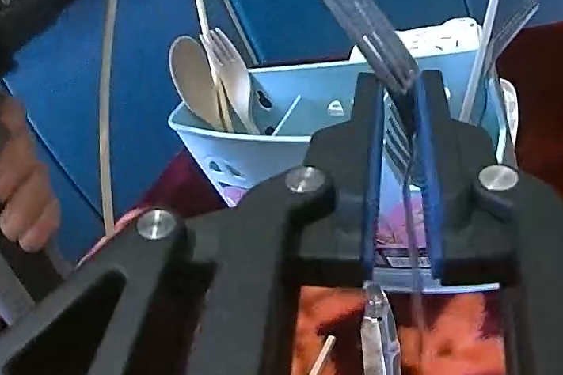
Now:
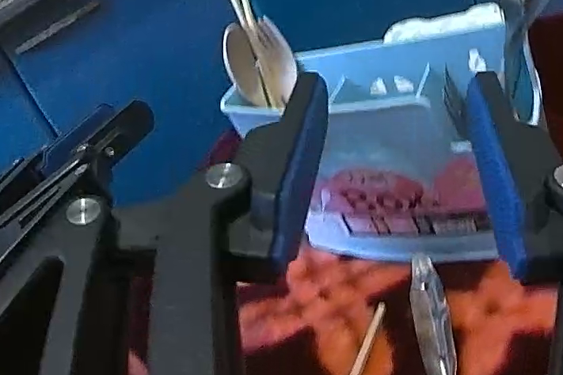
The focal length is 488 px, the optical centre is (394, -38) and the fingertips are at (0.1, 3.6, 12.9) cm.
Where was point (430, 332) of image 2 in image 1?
[378, 369]
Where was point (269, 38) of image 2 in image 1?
[224, 51]
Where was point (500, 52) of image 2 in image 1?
[468, 78]
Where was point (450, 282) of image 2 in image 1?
[404, 317]
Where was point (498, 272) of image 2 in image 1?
[455, 309]
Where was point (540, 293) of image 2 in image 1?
[497, 336]
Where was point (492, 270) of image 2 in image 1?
[450, 306]
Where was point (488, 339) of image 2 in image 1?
out of view
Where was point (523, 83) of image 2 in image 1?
[490, 114]
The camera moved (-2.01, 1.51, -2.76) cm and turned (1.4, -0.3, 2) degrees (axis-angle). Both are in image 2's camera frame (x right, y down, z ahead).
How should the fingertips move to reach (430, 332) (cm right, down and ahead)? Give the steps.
In image 1: (378, 369)
Lens distortion: too large to triangulate
Estimated depth ≈ 21.8 cm
Right of the camera ≈ 2.0 cm
Down from the camera ≈ 21.1 cm
Offset = (right, down, depth) - fingertips = (2.0, 21.1, 21.8) - (0.1, 3.6, 12.9) = (1.9, 17.5, 8.9) cm
If I closed now, would that point be between the fingertips? no
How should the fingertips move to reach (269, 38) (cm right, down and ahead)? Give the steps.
In image 1: (224, 51)
Lens distortion: too large to triangulate
Estimated depth ≈ 32.3 cm
Right of the camera ≈ -8.5 cm
Down from the camera ≈ 5.2 cm
Offset = (right, down, depth) - fingertips = (-8.5, 5.2, 32.3) - (0.1, 3.6, 12.9) = (-8.6, 1.6, 19.4) cm
If I closed now, would that point be between the fingertips? no
